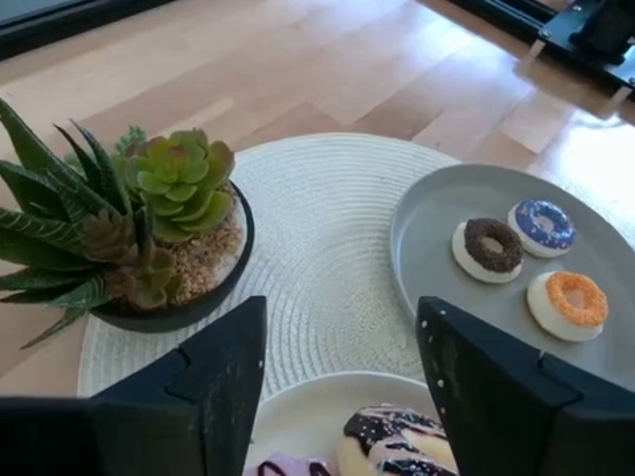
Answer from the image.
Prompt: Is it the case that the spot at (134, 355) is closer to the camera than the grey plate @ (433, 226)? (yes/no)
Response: yes

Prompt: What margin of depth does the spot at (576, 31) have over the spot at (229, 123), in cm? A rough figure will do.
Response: 19

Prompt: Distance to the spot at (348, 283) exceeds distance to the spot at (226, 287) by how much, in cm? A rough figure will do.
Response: 8

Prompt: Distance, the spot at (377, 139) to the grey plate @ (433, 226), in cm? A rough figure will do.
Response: 10

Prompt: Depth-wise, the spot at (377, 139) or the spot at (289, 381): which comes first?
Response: spot at (289, 381)

